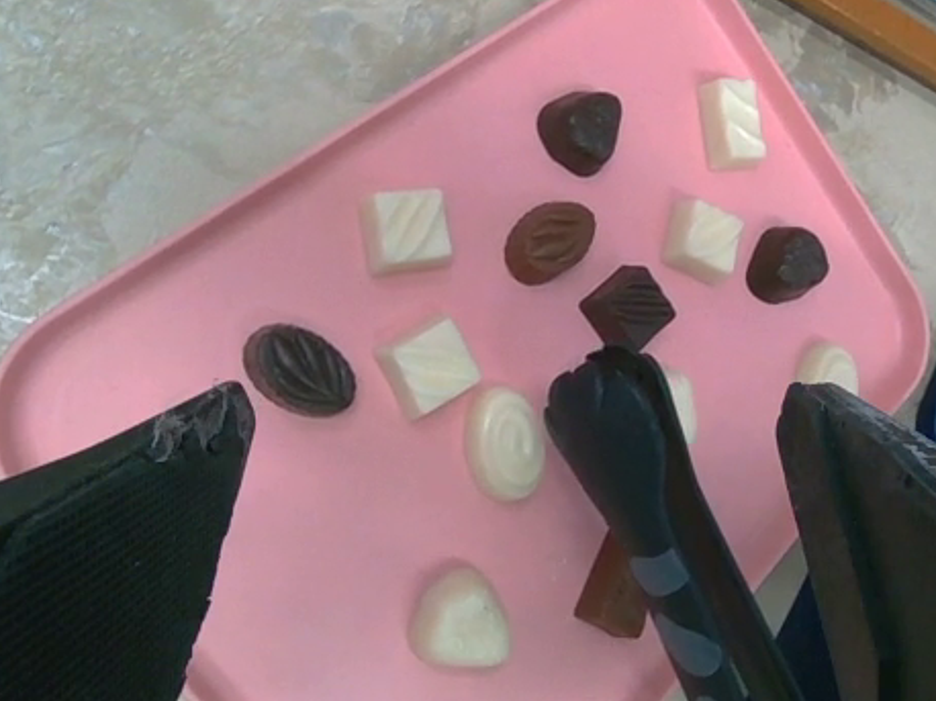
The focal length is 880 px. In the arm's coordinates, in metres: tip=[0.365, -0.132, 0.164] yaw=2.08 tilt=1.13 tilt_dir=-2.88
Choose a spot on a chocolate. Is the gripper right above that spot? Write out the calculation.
Chocolate: at (581, 115)
Spot straight below the gripper: (331, 432)
Offset right in the picture ≈ 0.076 m
Offset up in the picture ≈ 0.113 m
Picture right, in the arm's axes = (cos(yaw), sin(yaw)) = (cos(2.08), sin(2.08)) = (-0.487, 0.873)
Picture up, in the arm's axes = (-sin(yaw), cos(yaw)) = (-0.873, -0.487)
Move = offset right * picture right + offset up * picture up = 0.076 * (-0.487, 0.873) + 0.113 * (-0.873, -0.487) = (-0.136, 0.011) m
New position = tip + move = (0.365, -0.132) + (-0.136, 0.011) = (0.229, -0.121) m
Distance to move = sqrt((-0.136)^2 + 0.011^2) = 0.136 m
Lined up (within 0.02 m)? 0.136 >= 0.02, so no
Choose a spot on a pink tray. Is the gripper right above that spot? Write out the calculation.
Pink tray: at (364, 511)
Spot straight below the gripper: (331, 432)
Offset right in the picture ≈ 0.012 m
Offset up in the picture ≈ -0.024 m
Picture right, in the arm's axes = (cos(yaw), sin(yaw)) = (cos(2.08), sin(2.08)) = (-0.487, 0.873)
Picture up, in the arm's axes = (-sin(yaw), cos(yaw)) = (-0.873, -0.487)
Move = offset right * picture right + offset up * picture up = 0.012 * (-0.487, 0.873) + (-0.024) * (-0.873, -0.487) = (0.015, 0.022) m
New position = tip + move = (0.365, -0.132) + (0.015, 0.022) = (0.380, -0.110) m
Distance to move = sqrt(0.015^2 + 0.022^2) = 0.027 m
Lined up (within 0.02 m)? 0.027 >= 0.02, so no
